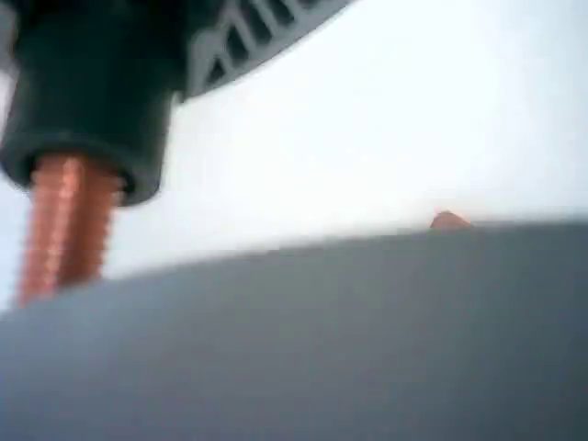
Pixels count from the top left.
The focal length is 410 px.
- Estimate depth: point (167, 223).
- approximately 283 millimeters
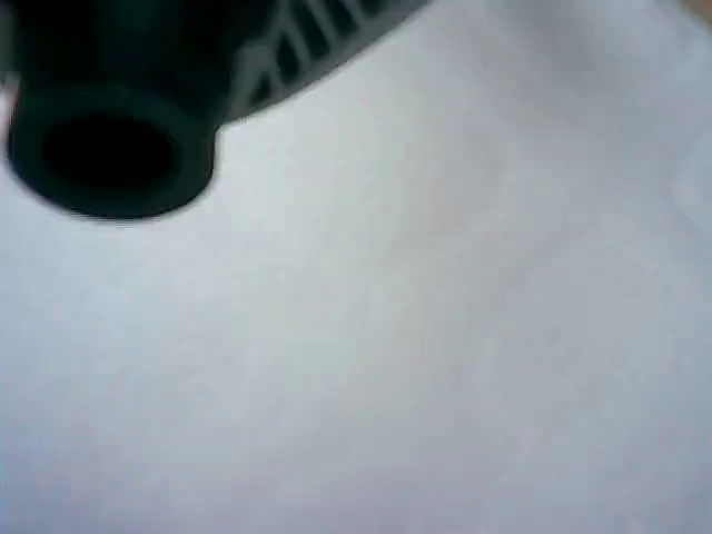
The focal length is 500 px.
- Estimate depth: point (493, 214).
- approximately 202 millimeters
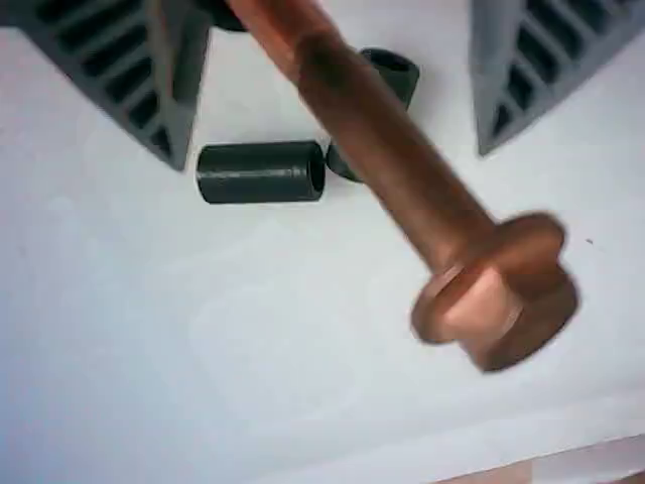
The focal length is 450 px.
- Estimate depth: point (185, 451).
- approximately 234 millimeters
